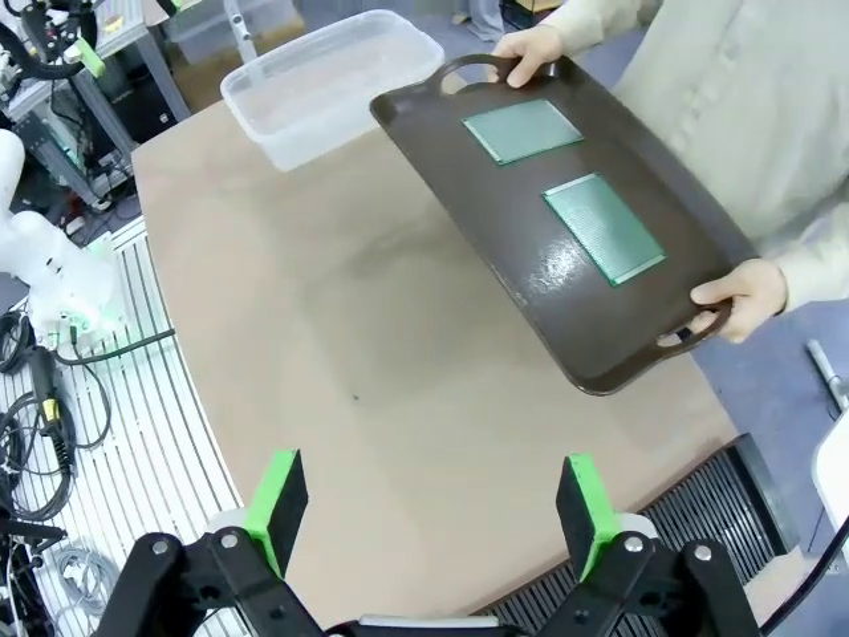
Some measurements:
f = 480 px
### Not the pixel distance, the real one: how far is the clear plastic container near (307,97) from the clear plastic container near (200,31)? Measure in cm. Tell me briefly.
The distance is about 122.7 cm.

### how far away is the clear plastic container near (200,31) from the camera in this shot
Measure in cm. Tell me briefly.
Maybe 144.9 cm.

